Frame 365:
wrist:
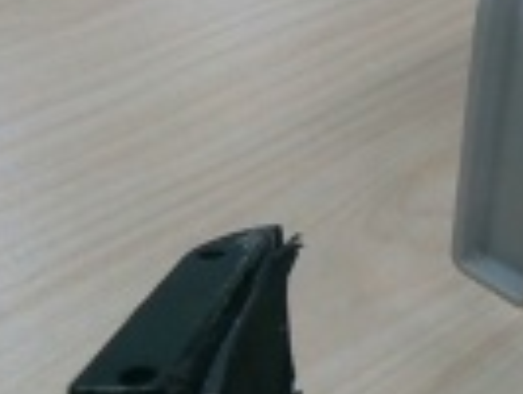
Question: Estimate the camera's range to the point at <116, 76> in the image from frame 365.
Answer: 29.0 cm

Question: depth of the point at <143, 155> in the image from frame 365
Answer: 25.5 cm

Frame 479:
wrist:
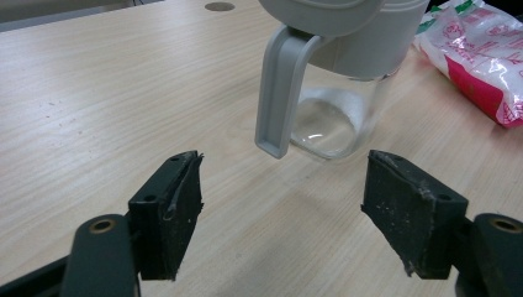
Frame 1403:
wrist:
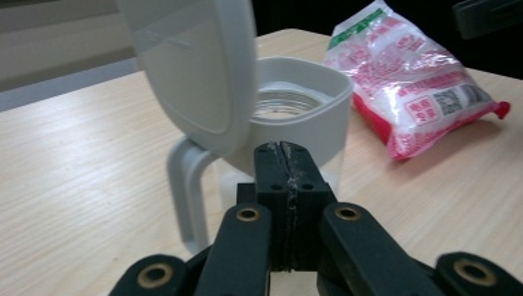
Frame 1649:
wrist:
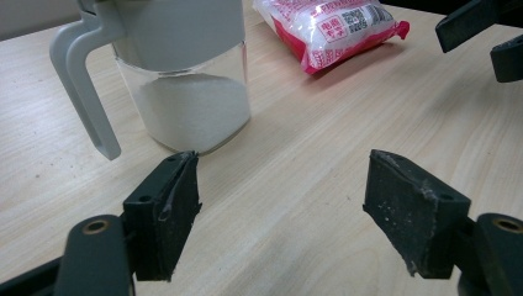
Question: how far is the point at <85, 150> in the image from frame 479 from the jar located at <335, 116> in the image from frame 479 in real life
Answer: 19.9 cm

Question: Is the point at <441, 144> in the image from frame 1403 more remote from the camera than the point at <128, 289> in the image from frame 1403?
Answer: Yes

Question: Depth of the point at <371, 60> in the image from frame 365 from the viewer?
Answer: 28.5 cm

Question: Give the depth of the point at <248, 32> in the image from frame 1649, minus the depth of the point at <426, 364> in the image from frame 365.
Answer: 17.7 cm

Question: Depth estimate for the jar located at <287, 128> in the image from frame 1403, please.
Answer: 12.1 cm

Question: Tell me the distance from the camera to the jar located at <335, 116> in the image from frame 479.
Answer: 23.4 cm

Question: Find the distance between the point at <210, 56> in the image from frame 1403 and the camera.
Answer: 9.5 cm

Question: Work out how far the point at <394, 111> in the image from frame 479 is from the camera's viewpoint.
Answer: 24.6 cm

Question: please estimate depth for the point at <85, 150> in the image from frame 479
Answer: 19.1 cm

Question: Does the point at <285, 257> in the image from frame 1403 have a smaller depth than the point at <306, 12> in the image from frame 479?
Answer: Yes

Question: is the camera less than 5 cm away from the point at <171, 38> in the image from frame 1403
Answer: No

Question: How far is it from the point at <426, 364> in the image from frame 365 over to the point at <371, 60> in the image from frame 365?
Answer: 12.9 cm

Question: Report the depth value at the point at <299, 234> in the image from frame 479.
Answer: 15.3 cm

